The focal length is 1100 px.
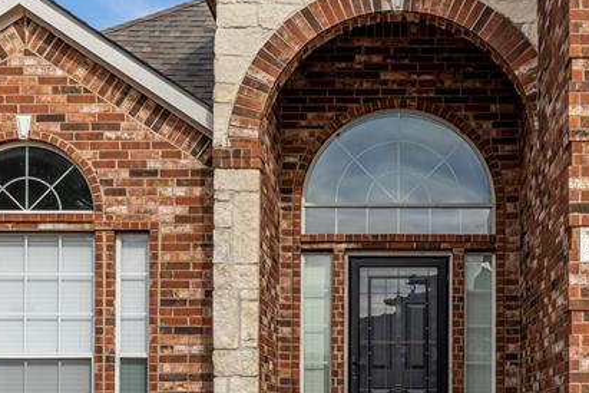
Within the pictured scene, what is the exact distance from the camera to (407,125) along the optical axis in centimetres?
1212

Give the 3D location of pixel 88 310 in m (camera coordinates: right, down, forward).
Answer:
(-2.07, 1.15, 11.28)

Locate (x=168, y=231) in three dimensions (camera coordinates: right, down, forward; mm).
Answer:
(-1262, 358, 11228)

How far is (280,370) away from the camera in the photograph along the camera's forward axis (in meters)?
11.8

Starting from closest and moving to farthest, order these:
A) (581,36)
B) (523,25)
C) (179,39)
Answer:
(581,36), (523,25), (179,39)

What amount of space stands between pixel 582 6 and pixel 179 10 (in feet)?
22.8

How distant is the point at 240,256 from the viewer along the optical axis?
34.3 ft

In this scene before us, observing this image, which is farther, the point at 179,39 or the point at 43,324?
the point at 179,39

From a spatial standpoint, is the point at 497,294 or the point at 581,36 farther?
the point at 497,294

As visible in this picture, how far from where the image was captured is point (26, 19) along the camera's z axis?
1145 centimetres

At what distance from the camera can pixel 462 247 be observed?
11.8 m

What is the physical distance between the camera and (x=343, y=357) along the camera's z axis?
465 inches

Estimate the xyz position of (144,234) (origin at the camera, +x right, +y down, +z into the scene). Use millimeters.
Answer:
(-1518, 390, 11331)

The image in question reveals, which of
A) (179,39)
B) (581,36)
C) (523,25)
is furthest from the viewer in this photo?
(179,39)

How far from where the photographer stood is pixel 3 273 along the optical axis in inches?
447

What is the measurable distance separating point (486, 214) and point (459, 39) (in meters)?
1.90

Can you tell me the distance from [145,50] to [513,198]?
473 cm

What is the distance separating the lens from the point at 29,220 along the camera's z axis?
37.1 ft

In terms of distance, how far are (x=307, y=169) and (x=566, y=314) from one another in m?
4.23

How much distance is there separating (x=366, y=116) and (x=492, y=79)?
1.43 metres

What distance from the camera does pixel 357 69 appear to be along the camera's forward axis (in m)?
12.1

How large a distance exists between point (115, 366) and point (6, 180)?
220 cm

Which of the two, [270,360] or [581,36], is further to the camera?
[270,360]
